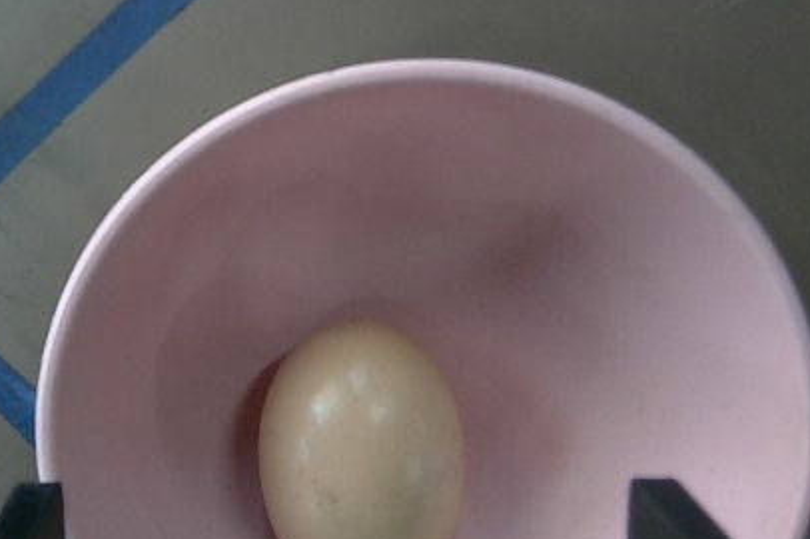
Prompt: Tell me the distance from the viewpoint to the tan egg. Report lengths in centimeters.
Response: The depth is 18.0 cm.

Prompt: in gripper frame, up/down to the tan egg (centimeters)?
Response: Move 0.5 cm up.

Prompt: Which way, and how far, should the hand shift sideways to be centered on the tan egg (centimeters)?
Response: It comes to 0.5 cm to the right.

